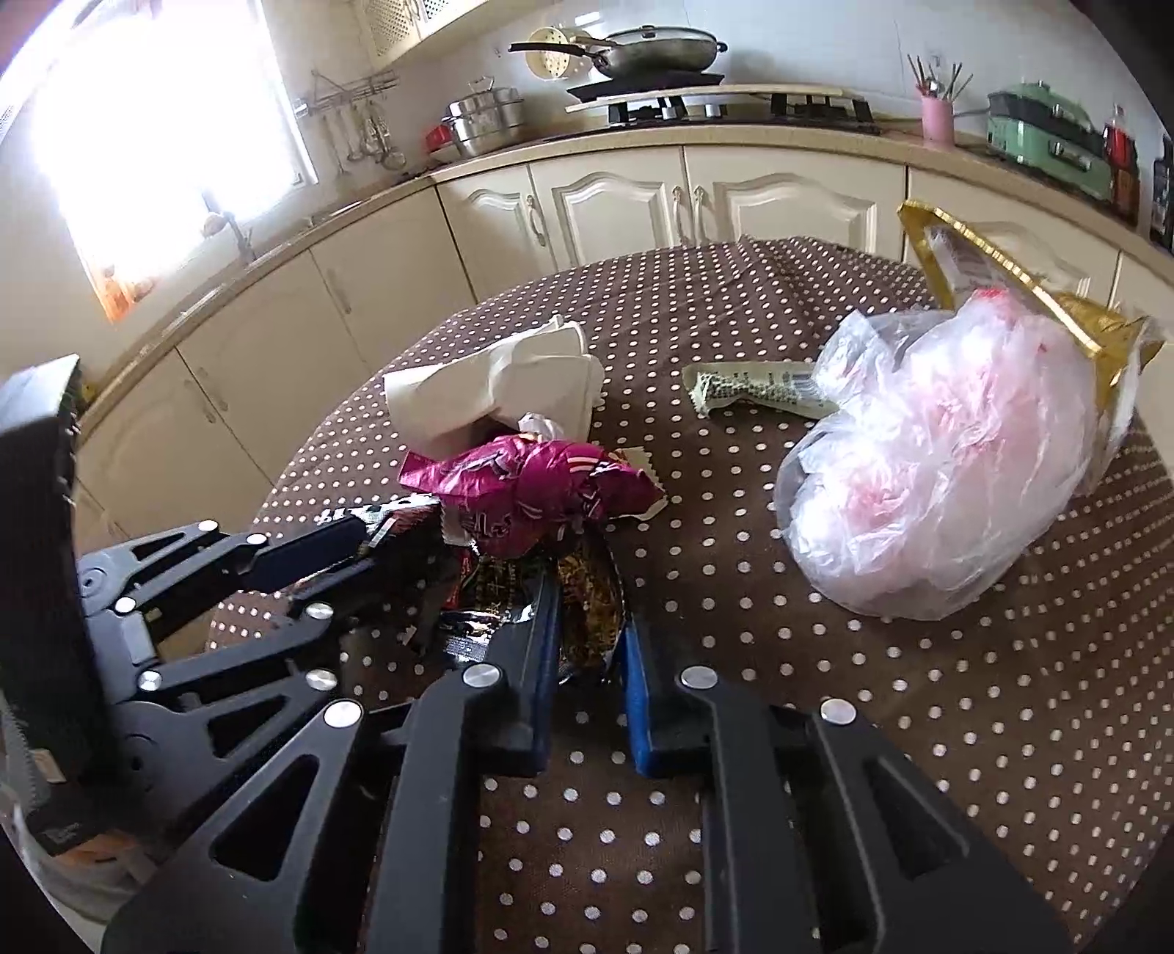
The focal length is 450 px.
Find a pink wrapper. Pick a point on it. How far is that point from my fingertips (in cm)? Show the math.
Where the fingertips would meet: at (589, 603), depth ≈ 12.9 cm
Pink wrapper: at (515, 488), depth ≈ 12.5 cm
Ahead = object depth - fingertip depth = 12.5 - 12.9 = -0.4 cm
Right of the fingertips ≈ -2.0 cm
Down from the fingertips ≈ -3.4 cm
Total distance = sqrt(ahead^2 + right^2 + down^2) = sqrt((-0.4)^2 + (-2.0)^2 + (-3.4)^2) = 4.0 cm
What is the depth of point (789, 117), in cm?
67.6
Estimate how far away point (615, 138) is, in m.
0.713
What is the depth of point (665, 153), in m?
0.689
